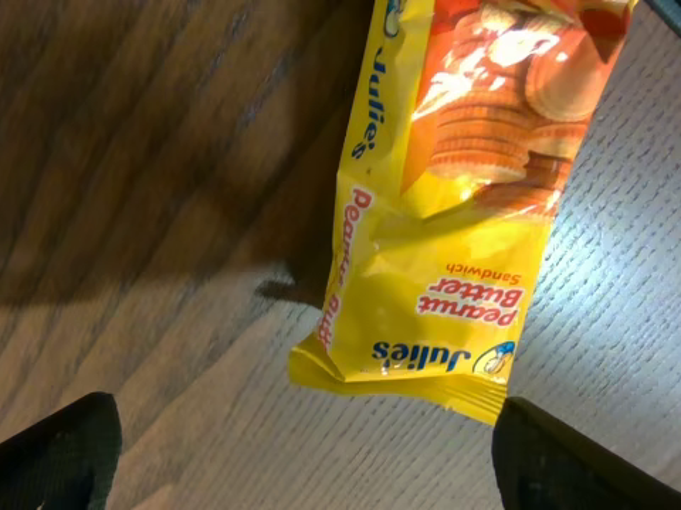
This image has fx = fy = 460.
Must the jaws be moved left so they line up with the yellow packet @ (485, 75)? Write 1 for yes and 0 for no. 0
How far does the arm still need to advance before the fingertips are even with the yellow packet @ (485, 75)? 0.020 m forward.
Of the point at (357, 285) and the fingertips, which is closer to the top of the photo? The point at (357, 285).
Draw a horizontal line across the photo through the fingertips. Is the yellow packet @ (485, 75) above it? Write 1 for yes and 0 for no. 1.
